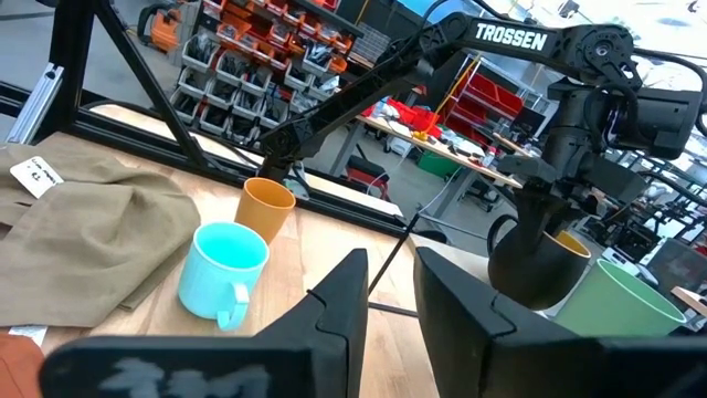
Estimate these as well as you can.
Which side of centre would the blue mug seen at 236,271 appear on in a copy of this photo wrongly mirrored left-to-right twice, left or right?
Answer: Left
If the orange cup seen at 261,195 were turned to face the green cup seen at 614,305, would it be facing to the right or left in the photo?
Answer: Right
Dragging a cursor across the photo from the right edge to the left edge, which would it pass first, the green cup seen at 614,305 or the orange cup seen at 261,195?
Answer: The green cup
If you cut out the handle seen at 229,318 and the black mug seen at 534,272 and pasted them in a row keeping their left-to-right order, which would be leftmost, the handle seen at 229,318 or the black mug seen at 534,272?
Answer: The handle
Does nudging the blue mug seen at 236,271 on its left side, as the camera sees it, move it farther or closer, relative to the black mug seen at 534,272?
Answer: Closer
